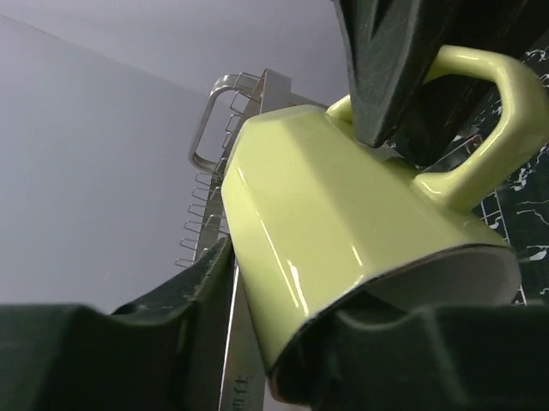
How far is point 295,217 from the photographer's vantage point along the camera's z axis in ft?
0.313

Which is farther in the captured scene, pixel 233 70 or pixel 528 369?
pixel 233 70

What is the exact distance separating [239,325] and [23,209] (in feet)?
1.776

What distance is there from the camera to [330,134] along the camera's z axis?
0.372 ft

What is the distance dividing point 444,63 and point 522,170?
0.455 meters

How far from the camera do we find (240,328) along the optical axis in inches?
9.09

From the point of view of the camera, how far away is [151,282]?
0.606m

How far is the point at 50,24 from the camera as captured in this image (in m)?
0.693

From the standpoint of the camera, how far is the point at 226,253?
0.431ft

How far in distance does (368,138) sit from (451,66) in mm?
30

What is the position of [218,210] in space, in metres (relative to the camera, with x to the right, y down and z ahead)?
(-0.080, 0.004, 0.542)

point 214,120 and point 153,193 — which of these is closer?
point 153,193

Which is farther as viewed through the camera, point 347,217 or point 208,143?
point 208,143

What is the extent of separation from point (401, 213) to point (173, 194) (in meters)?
0.636

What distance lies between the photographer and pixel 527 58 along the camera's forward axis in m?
0.487

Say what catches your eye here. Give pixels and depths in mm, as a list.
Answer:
- mug (326,214): 89 mm

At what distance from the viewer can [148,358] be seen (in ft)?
0.171

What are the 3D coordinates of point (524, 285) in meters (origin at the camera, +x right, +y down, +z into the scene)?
(0.314, 0.096, 0.407)
